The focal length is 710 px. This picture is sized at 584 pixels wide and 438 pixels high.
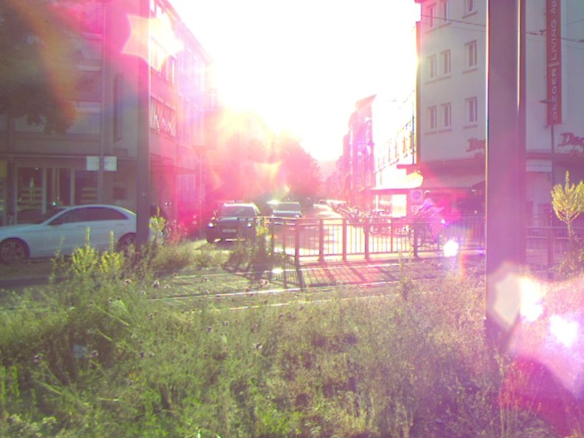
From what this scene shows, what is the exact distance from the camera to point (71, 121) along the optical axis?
31.6m

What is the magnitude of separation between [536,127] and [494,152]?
1094 inches

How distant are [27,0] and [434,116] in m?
22.0

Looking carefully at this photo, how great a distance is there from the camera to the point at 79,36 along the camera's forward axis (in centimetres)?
3156

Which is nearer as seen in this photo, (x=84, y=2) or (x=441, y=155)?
(x=84, y=2)

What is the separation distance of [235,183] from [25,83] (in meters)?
55.2

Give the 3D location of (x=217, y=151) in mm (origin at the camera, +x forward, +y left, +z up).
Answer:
(65618, 6412, 5881)

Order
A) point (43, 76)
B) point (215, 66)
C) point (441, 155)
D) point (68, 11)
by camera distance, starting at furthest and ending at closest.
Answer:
point (215, 66) → point (441, 155) → point (68, 11) → point (43, 76)

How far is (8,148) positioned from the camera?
29035 mm

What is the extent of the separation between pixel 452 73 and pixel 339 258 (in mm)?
24049

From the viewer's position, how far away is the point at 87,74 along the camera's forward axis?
1080 inches

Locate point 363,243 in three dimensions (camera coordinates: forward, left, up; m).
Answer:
(17.34, -1.77, -0.58)

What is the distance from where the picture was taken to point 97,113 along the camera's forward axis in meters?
31.9

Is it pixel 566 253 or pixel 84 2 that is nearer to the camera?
pixel 566 253

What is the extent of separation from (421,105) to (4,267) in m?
30.0

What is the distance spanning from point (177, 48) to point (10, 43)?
2374cm

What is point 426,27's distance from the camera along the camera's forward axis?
39518mm

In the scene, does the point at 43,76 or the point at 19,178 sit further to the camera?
the point at 19,178

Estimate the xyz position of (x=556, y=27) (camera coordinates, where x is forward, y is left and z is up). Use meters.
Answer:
(30.03, -11.81, 8.19)

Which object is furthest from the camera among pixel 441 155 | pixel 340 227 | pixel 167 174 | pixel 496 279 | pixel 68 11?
pixel 167 174

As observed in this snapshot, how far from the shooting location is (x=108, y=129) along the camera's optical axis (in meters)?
32.1

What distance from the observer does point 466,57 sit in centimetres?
3642

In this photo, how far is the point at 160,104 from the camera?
42.4 meters
